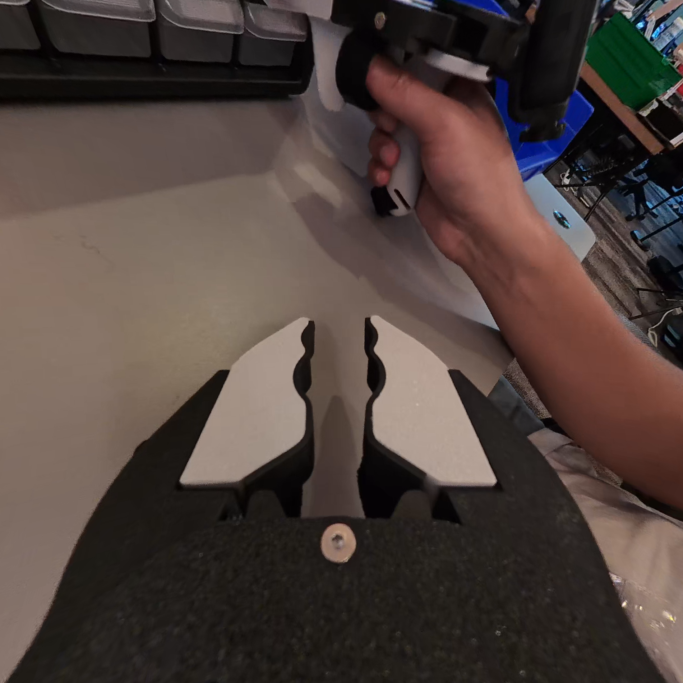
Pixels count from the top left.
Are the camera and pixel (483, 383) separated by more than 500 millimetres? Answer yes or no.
no
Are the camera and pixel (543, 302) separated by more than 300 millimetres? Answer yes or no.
no
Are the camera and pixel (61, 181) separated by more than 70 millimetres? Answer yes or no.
yes
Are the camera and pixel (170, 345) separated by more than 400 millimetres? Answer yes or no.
no
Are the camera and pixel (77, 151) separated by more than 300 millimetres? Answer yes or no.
no
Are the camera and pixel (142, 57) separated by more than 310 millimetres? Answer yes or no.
no
